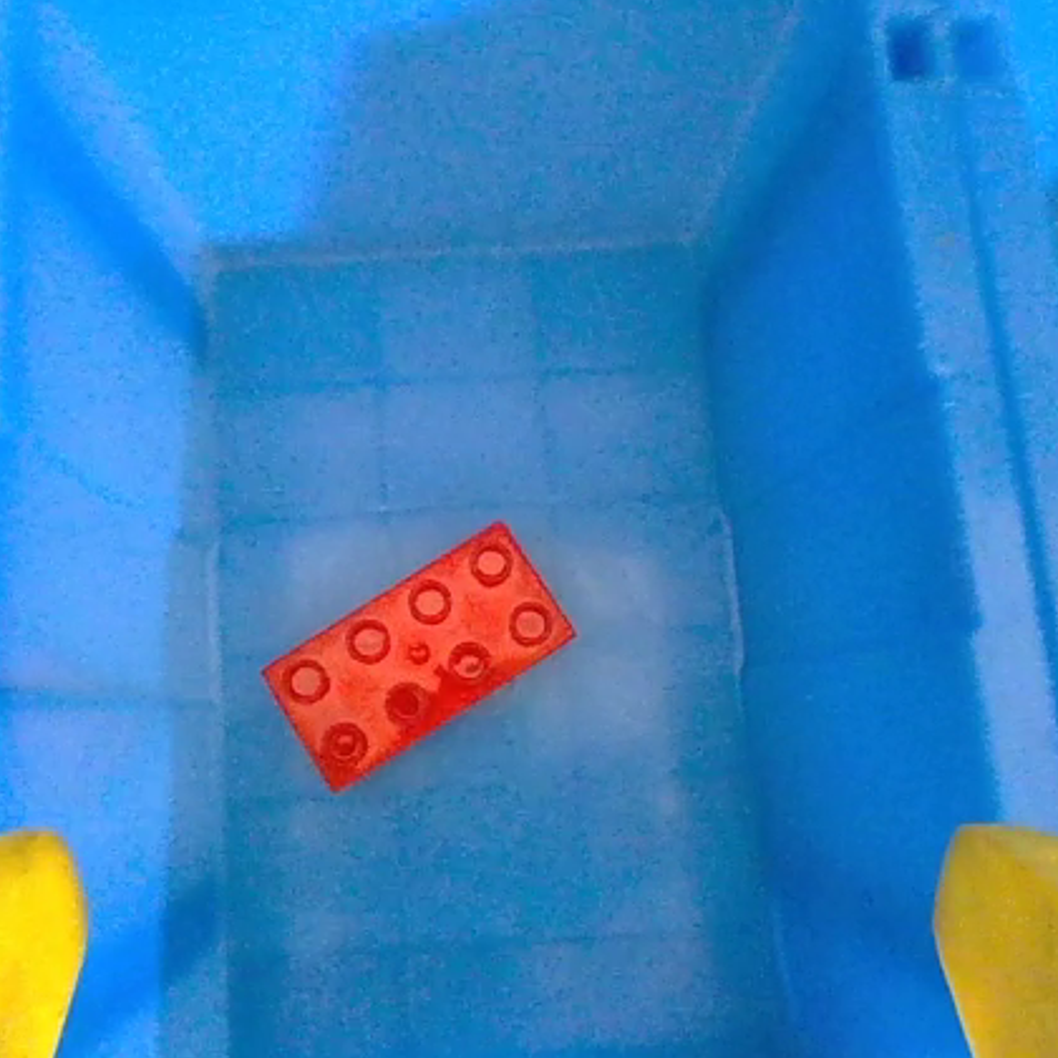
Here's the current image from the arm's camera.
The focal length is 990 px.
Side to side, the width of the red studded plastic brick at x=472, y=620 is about thirty-one millimetres.
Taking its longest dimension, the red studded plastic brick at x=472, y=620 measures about sixty-two millimetres.
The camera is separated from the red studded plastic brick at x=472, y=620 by two hundred eighteen millimetres.
